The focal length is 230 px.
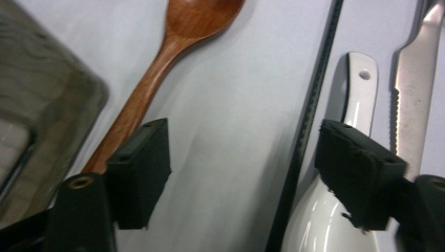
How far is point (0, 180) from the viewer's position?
0.084 m

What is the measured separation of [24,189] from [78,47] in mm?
83

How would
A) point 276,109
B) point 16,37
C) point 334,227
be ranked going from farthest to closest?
point 276,109 → point 334,227 → point 16,37

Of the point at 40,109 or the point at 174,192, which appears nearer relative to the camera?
the point at 40,109

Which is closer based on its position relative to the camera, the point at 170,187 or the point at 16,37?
the point at 16,37

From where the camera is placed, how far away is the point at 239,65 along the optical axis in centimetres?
13.1

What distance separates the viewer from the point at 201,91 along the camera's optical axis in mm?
127

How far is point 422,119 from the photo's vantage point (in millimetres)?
123

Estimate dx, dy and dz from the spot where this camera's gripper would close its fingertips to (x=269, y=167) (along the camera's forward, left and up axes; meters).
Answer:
(0.004, -0.014, -0.014)

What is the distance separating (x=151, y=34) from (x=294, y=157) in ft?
0.356

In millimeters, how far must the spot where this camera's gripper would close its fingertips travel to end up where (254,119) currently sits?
17

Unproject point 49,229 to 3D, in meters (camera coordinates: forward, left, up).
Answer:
(0.048, 0.037, -0.022)

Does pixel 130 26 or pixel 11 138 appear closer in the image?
pixel 11 138

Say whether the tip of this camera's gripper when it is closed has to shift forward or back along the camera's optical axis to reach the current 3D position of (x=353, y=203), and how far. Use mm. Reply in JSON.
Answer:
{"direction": "back", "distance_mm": 42}

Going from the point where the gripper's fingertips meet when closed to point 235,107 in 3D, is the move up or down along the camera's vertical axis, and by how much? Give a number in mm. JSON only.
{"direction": "up", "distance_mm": 18}

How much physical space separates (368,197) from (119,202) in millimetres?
72

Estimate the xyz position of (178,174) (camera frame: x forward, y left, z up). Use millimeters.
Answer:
(117, 23, -25)

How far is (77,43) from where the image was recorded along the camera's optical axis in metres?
0.133

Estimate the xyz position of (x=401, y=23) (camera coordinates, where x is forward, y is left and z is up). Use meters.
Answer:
(0.138, -0.109, 0.063)

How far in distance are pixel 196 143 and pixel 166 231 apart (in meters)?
0.046

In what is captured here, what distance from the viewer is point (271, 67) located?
131 millimetres

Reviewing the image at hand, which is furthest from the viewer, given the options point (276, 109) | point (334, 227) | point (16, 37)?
point (276, 109)

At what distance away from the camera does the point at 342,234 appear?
0.102 m

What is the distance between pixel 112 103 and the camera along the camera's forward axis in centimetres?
12.5

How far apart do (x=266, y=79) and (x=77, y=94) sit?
0.095 meters

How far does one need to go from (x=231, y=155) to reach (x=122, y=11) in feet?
0.361

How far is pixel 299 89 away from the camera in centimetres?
12.8
